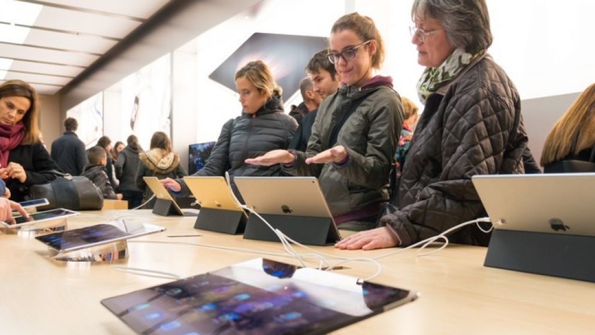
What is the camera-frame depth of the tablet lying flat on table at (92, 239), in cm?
98.4
